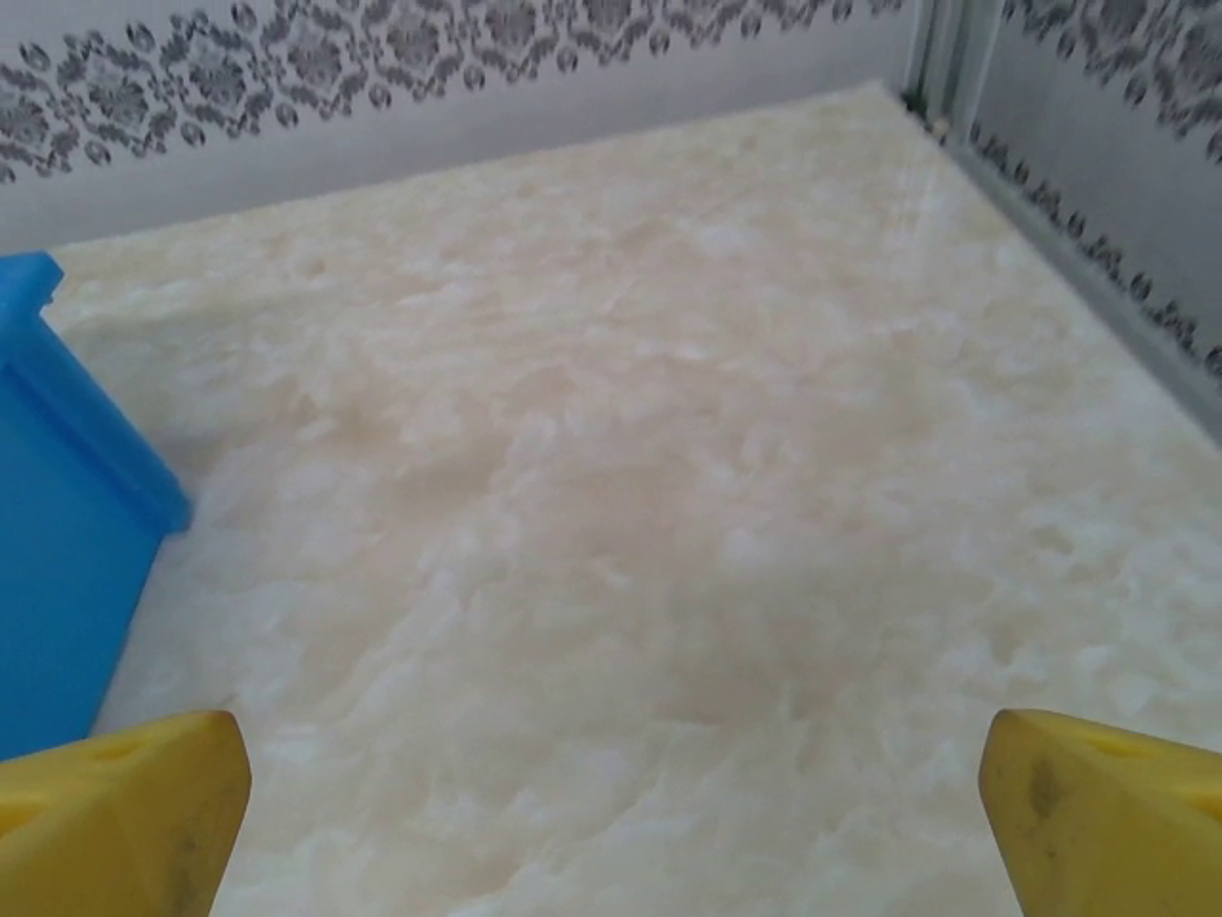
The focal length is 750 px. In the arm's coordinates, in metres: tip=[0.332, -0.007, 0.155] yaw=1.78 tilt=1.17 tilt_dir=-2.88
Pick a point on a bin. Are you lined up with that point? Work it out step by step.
Bin: pixel (67, 526)
Where the gripper would land if it went straight down: below the image
Error right in the image ≈ -0.201 m
Error up in the image ≈ 0.119 m
Image right, in the arm's axes = (cos(yaw), sin(yaw)) = (cos(1.78), sin(1.78)) = (-0.208, 0.978)
Image up, in the arm's axes = (-sin(yaw), cos(yaw)) = (-0.978, -0.208)
Move = error right · image right + error up · image up = -0.201 · (-0.208, 0.978) + 0.119 · (-0.978, -0.208) = (-0.075, -0.221) m
New position = tip + move = (0.332, -0.007) + (-0.075, -0.221) = (0.257, -0.228) m
Distance to move = √((-0.075)² + (-0.221)²) = 0.233 m
Lined up (within 0.02 m)? 0.233 ≥ 0.02, so no
